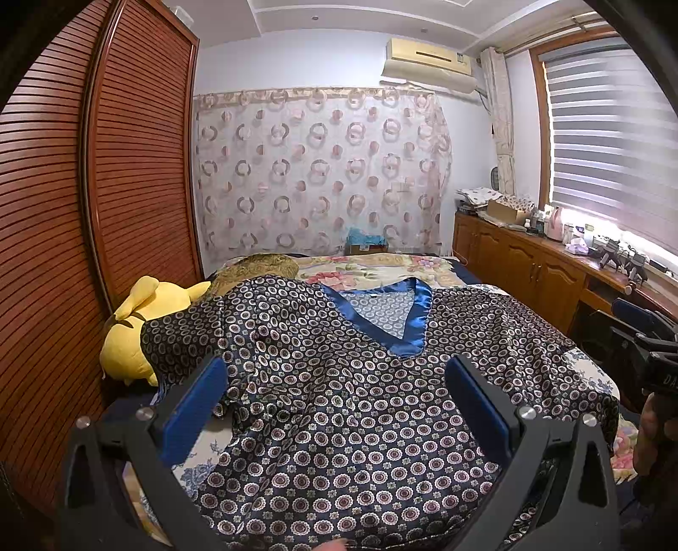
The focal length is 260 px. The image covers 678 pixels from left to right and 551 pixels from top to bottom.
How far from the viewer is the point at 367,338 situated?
0.399m

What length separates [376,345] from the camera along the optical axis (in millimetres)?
377

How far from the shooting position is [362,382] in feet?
1.002

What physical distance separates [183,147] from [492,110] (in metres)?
2.469

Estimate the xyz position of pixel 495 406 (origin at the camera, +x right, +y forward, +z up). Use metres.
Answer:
(0.052, 0.067, -0.041)

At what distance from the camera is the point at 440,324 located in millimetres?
435

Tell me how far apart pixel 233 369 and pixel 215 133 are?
2.281 meters

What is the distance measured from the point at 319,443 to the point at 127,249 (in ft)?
2.961

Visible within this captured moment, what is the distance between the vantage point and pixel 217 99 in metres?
1.696

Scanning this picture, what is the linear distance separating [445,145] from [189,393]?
256.8 centimetres

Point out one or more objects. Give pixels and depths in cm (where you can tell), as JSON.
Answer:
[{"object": "floral cover", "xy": [382, 267], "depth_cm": 149.3}, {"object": "patterned curtain", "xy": [318, 170], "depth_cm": 205.9}, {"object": "yellow plush toy", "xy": [131, 331], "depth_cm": 53.5}, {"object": "slatted wooden wardrobe", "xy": [85, 212]}, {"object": "wooden cabinet", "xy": [530, 271], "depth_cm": 135.9}]

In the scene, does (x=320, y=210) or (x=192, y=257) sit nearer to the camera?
(x=192, y=257)

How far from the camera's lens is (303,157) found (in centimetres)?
200.4

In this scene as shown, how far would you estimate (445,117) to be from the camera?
1923 mm

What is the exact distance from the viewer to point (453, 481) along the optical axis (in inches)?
6.71

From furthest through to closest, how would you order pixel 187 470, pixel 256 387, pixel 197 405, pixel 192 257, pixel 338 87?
1. pixel 338 87
2. pixel 192 257
3. pixel 256 387
4. pixel 187 470
5. pixel 197 405

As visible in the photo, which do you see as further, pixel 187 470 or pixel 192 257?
pixel 192 257

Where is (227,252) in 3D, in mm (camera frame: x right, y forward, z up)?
(-1001, 2235, 272)
